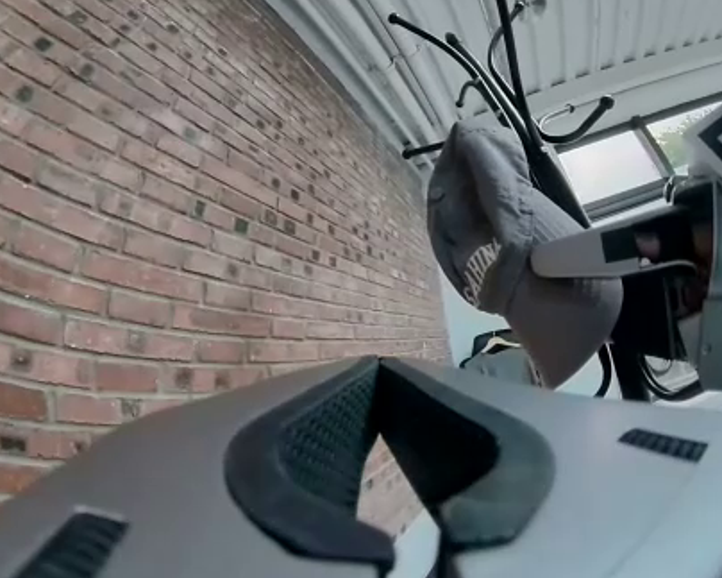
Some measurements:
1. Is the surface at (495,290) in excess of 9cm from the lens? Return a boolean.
true
